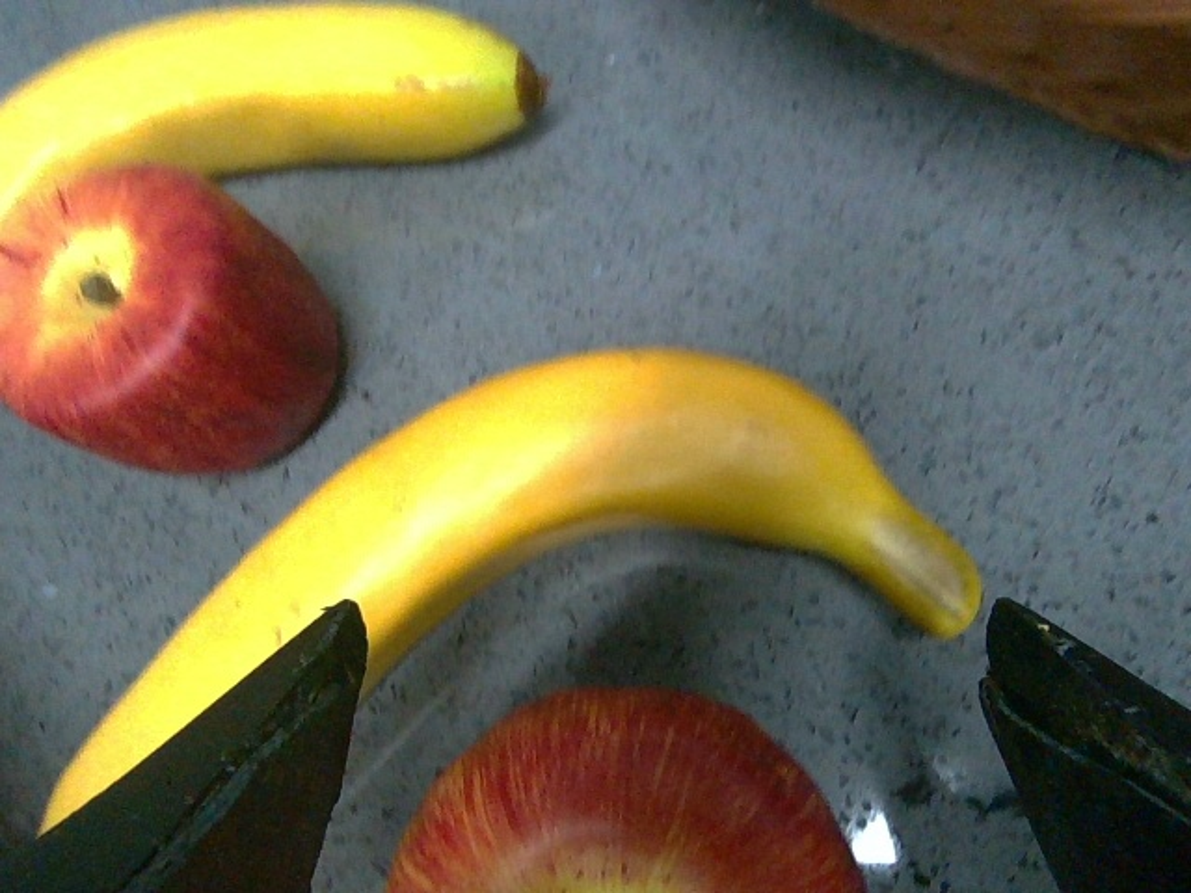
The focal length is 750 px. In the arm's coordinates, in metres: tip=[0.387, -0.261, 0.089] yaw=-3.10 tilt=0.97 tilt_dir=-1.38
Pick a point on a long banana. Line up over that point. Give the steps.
Long banana: pixel (564, 447)
Going straight down, the gripper lands at: (692, 682)
Gap right in the image ~ -0.020 m
Gap up in the image ~ 0.039 m
Image right, in the arm's axes = (cos(yaw), sin(yaw)) = (cos(-3.10), sin(-3.10)) = (-0.999, -0.042)
Image up, in the arm's axes = (-sin(yaw), cos(yaw)) = (0.042, -0.999)
Move = gap right * image right + gap up * image up = -0.020 * (-0.999, -0.042) + 0.039 * (0.042, -0.999) = (0.022, -0.038) m
Goal = tip + move = (0.387, -0.261) + (0.022, -0.038) = (0.409, -0.299) m
Distance to move = sqrt(0.022**2 + (-0.038)**2) = 0.044 m
Already lined up (within 0.02 m)? 0.044 >= 0.02, so no
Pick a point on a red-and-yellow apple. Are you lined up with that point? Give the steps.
Red-and-yellow apple: pixel (172, 335)
Going straight down, the gripper lands at: (692, 682)
Gap right in the image ~ -0.097 m
Gap up in the image ~ 0.059 m
Image right, in the arm's axes = (cos(yaw), sin(yaw)) = (cos(-3.10), sin(-3.10)) = (-0.999, -0.042)
Image up, in the arm's axes = (-sin(yaw), cos(yaw)) = (0.042, -0.999)
Move = gap right * image right + gap up * image up = -0.097 * (-0.999, -0.042) + 0.059 * (0.042, -0.999) = (0.099, -0.055) m
Goal = tip + move = (0.387, -0.261) + (0.099, -0.055) = (0.486, -0.316) m
Distance to move = sqrt(0.099**2 + (-0.055)**2) = 0.113 m
Lined up (within 0.02 m)? 0.113 >= 0.02, so no
